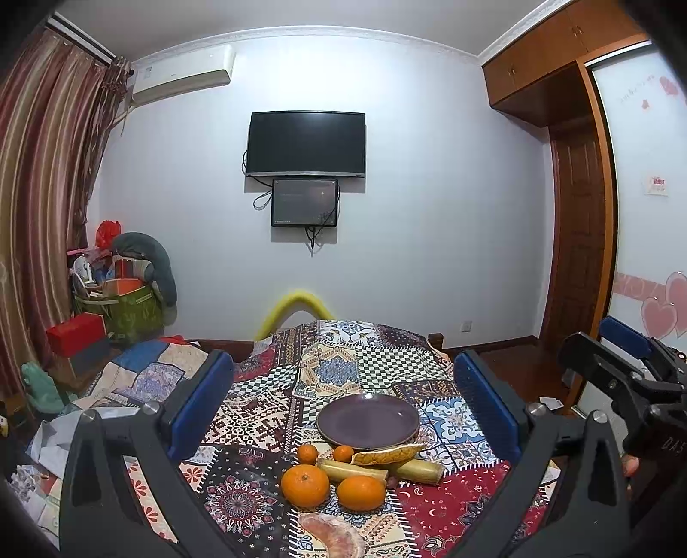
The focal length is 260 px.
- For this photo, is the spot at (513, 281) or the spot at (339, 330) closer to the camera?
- The spot at (339, 330).
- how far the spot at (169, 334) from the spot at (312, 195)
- About 1.43 m.
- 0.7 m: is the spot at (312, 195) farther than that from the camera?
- Yes.
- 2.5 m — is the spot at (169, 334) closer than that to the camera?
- Yes.
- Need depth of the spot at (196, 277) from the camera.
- About 1.56 m.
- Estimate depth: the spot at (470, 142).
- About 1.61 m.
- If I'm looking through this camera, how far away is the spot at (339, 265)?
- About 1.68 m.
